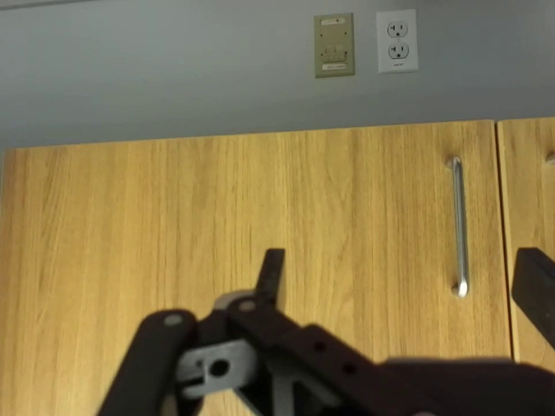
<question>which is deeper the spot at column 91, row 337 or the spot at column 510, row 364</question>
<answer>The spot at column 91, row 337.</answer>
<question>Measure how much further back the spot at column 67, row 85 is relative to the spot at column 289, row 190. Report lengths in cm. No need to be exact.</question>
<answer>36 cm.</answer>
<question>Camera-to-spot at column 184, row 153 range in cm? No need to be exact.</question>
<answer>55 cm.</answer>
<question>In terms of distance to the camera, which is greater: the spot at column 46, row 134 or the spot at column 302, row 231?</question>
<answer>The spot at column 46, row 134.</answer>
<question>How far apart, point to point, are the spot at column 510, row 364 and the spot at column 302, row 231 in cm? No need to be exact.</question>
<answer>41 cm.</answer>
